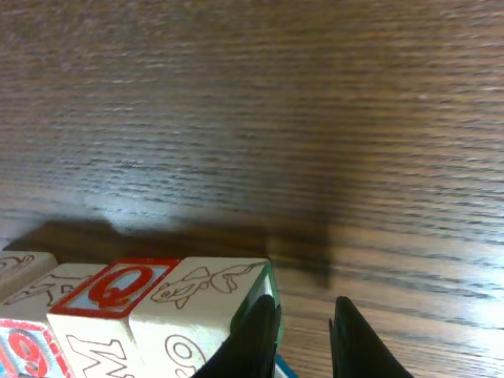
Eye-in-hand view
Aligning with the block near x=15, y=323. Lateral correction? Vertical correction? Answer: 8.7 centimetres left, 0.9 centimetres down
Please report the distance between the lens and the block near x=15, y=323. Answer: ~10.2 centimetres
